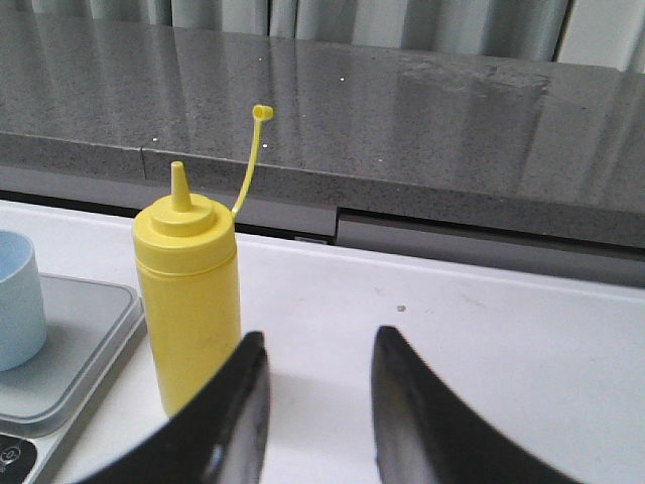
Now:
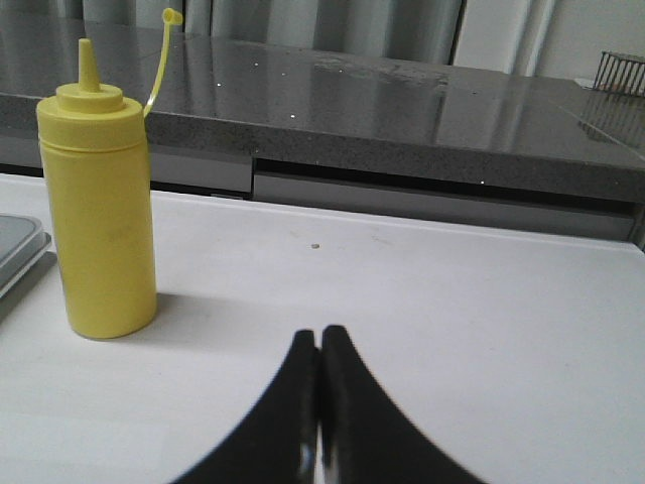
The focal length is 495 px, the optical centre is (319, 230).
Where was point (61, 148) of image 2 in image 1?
[156, 272]
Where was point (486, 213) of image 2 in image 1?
[593, 267]
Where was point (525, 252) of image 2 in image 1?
[638, 321]
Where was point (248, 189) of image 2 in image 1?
[331, 233]
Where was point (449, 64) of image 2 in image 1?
[554, 58]
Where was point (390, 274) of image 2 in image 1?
[482, 349]
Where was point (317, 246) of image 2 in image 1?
[404, 308]
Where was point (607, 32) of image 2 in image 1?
out of view
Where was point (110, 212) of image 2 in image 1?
[201, 327]
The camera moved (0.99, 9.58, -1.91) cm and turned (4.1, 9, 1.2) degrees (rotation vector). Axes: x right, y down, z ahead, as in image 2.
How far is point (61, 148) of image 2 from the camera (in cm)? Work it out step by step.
Match in image 1: (156, 272)
Lens distortion: small
Without the rotation = (156, 272) rotated by (-4.1, -9, -1.2) degrees = (64, 317)
Parallax in y = 317 − 148 = 169 px
Pixels from centre = 317 − 230 = 87 px
Depth = (focal length × move down − pixels from centre × move ahead) ÷ parallax = (495 × 9.58 − 87 × (-1.91)) ÷ 169 = (4742.1 − (-166.17)) ÷ 169 = 4908.27 ÷ 169 = 29.0 cm
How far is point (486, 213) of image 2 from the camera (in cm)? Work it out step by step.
Match in image 1: (593, 267)
Lens distortion: small
Without the rotation = (593, 267) rotated by (-4.1, -9, -1.2) degrees = (501, 294)
Parallax in y = 294 − 213 = 81 px
Pixels from centre = 294 − 230 = 64 px
Depth = (focal length × move down − pixels from centre × move ahead) ÷ parallax = (495 × 9.58 − 64 × (-1.91)) ÷ 81 = (4742.1 − (-122.24)) ÷ 81 = 4864.34 ÷ 81 = 60.1 cm
